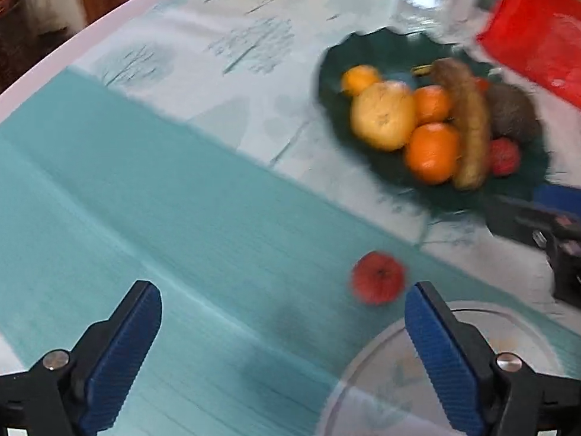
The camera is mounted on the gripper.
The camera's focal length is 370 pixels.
I'm about to grab the yellow fruit seen at (384, 111). How wide is it in centimeters? Use a full sentence.
=> Width-wise, the yellow fruit seen at (384, 111) comes in at 5.1 cm.
Let me know the depth of the yellow fruit seen at (384, 111). I need it in centimeters. Use a full sentence.
=> The yellow fruit seen at (384, 111) lies at roughly 25.8 cm from the camera.
Which of the dark green scalloped plate seen at (391, 52) or the teal cloth seen at (88, 194) is the shorter distance from the camera? Use a full sentence.
=> Weighing the dark green scalloped plate seen at (391, 52) against the teal cloth seen at (88, 194) for camera distance, the nearer is the teal cloth.
For the log: distance between the yellow fruit seen at (384, 111) and the teal cloth seen at (88, 194) in centimeters? Use a full sentence.
=> A straight line from the yellow fruit seen at (384, 111) to the teal cloth seen at (88, 194) would be 23.6 cm long.
